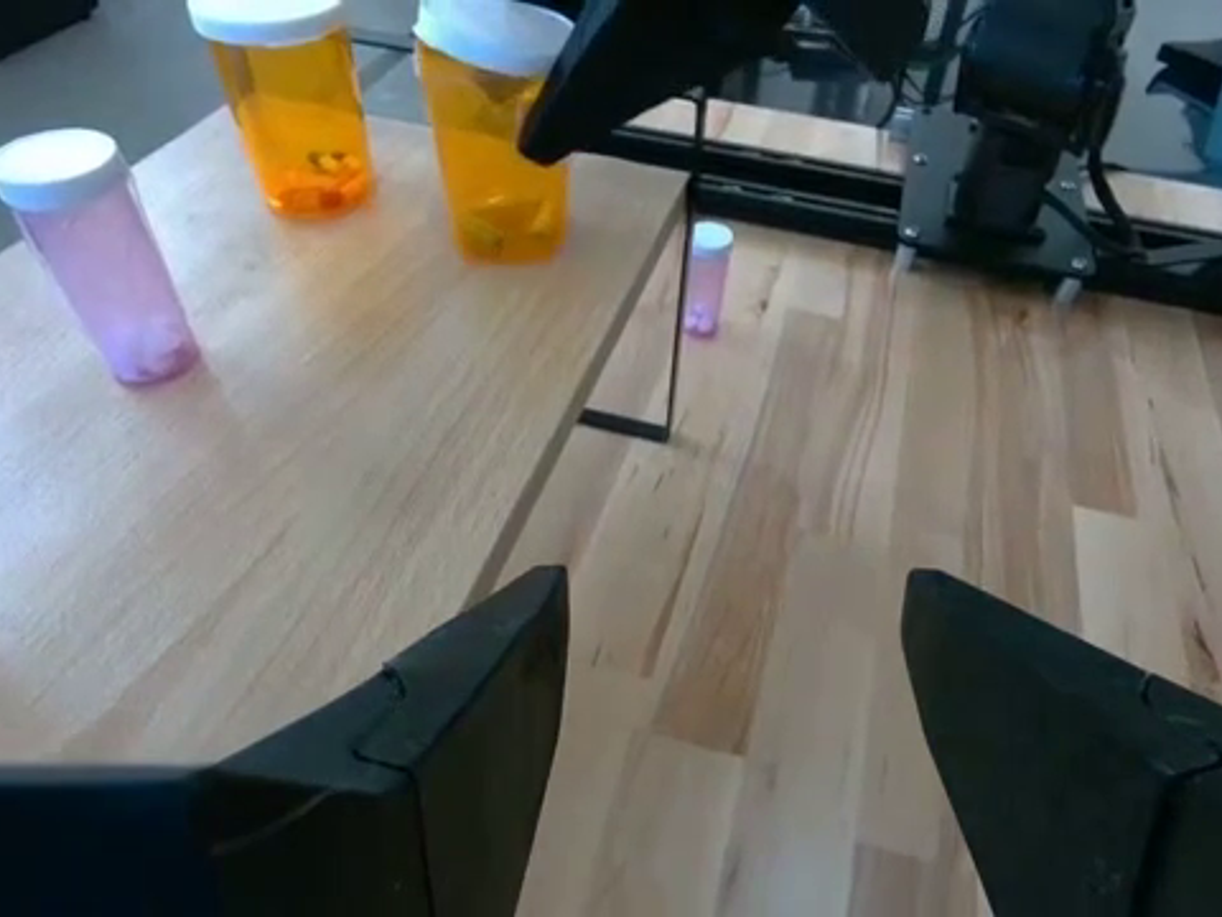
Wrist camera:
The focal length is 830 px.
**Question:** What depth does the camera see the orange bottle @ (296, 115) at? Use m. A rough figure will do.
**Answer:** Approx. 0.26m

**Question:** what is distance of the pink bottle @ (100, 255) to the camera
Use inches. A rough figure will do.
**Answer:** Approx. 8in

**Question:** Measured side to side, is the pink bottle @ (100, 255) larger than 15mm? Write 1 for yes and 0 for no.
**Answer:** 1

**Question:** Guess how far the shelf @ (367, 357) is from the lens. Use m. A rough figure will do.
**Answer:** Approx. 0.24m

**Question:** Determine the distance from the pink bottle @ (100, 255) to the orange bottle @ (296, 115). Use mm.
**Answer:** Approx. 88mm

